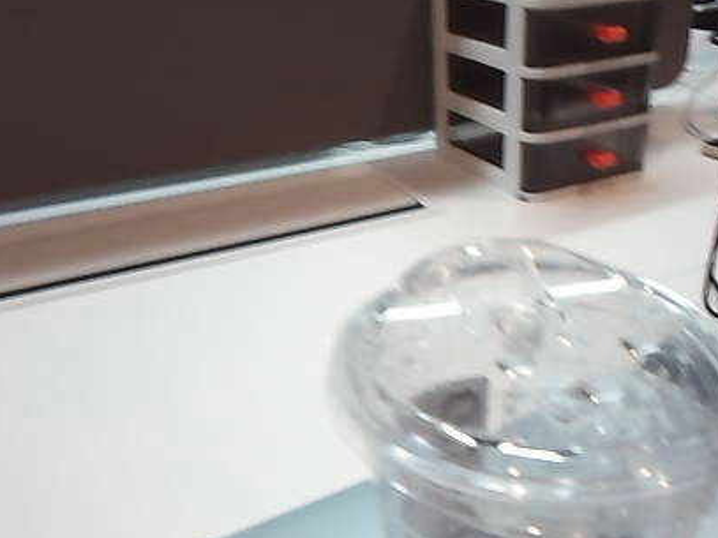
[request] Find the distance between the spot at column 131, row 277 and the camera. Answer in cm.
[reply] 55.9 centimeters, roughly.
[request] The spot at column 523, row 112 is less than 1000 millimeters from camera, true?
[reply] yes
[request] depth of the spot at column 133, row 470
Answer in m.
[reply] Its depth is about 0.371 meters.
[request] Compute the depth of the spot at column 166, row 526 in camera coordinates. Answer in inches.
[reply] The depth is 13.2 inches.
